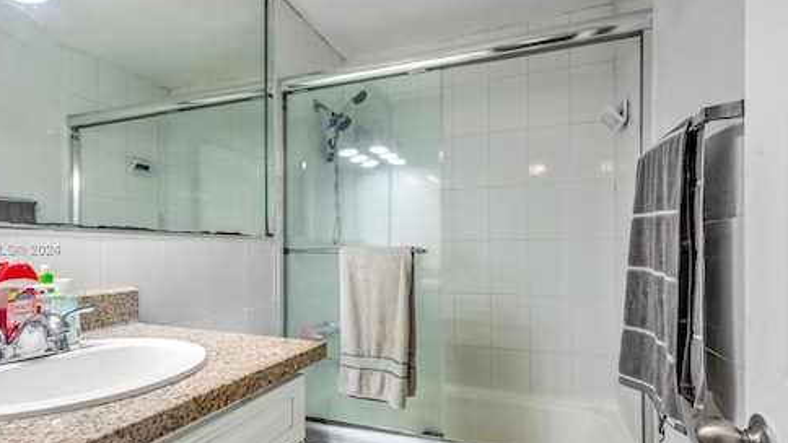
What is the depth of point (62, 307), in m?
0.854
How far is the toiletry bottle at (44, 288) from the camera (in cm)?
82.6
